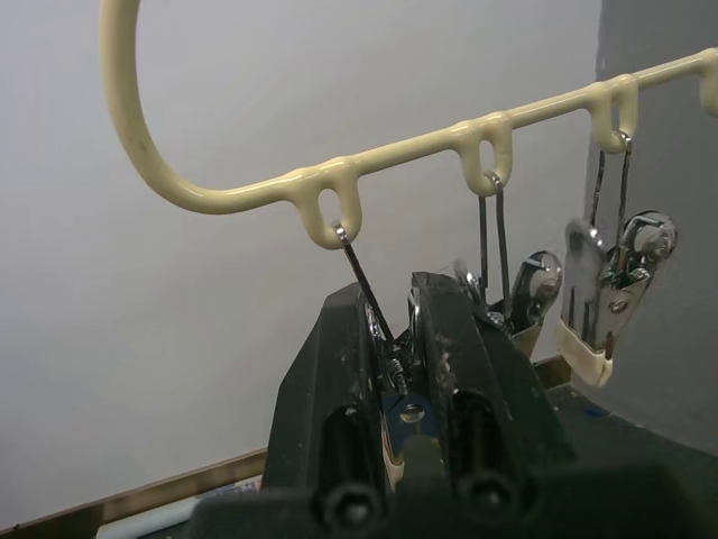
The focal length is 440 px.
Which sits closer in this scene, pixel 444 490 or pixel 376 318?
pixel 444 490

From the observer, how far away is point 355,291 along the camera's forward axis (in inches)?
3.89

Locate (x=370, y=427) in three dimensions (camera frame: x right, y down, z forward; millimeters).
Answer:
(0, 24, 66)

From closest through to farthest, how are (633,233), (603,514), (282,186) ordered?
(603,514)
(282,186)
(633,233)

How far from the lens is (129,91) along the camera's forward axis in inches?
3.06

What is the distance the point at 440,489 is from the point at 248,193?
71mm

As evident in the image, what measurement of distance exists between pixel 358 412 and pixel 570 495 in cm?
3.0

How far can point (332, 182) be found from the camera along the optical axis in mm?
89

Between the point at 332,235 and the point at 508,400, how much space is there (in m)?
0.06

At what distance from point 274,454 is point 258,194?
54mm

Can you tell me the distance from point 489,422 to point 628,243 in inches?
4.85

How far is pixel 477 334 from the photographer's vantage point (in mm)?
76

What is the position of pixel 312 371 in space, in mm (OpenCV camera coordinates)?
(-9, 17, 74)

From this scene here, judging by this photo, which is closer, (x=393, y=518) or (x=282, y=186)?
(x=393, y=518)

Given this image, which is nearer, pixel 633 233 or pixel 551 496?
pixel 551 496

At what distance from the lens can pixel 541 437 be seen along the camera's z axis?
62mm

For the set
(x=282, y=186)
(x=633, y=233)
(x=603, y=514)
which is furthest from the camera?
(x=633, y=233)

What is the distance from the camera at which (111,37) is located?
0.231 feet

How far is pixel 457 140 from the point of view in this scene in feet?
0.34

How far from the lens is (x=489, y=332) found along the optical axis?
0.08m

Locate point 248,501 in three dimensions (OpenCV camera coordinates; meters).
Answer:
(-0.014, 0.028, 0.052)

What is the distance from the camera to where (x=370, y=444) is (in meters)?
0.07

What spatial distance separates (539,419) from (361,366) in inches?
1.08
